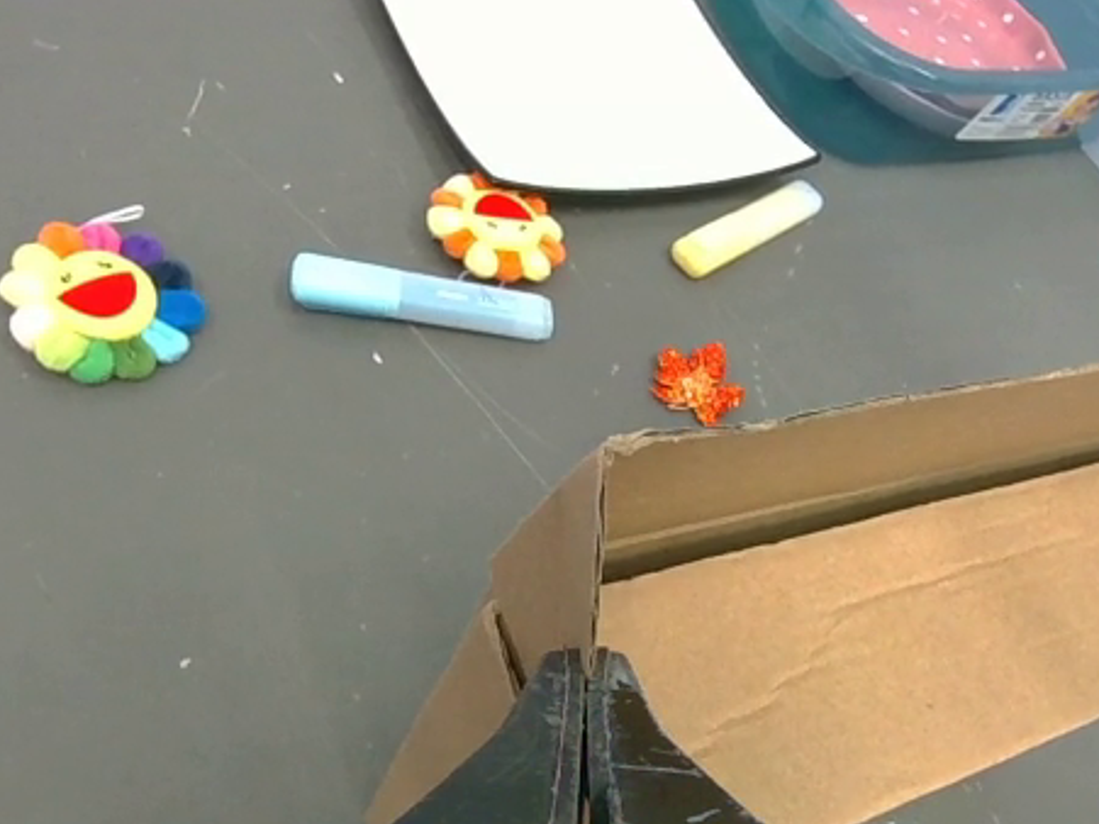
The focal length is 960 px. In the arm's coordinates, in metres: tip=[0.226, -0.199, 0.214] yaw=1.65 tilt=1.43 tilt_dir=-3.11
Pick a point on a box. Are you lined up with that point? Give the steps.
Box: at (866, 600)
Where the gripper would land if lowered straight down: (588, 677)
Gap right in the image ~ 0.071 m
Gap up in the image ~ 0.039 m
Image right, in the arm's axes = (cos(yaw), sin(yaw)) = (cos(1.65), sin(1.65)) = (-0.079, 0.997)
Image up, in the arm's axes = (-sin(yaw), cos(yaw)) = (-0.997, -0.079)
Move = gap right * image right + gap up * image up = 0.071 * (-0.079, 0.997) + 0.039 * (-0.997, -0.079) = (-0.044, 0.068) m
Goal = tip + move = (0.226, -0.199) + (-0.044, 0.068) = (0.182, -0.131) m
Length of the move = sqrt((-0.044)**2 + 0.068**2) = 0.081 m
Lined up (within 0.02 m)? 0.081 >= 0.02, so no
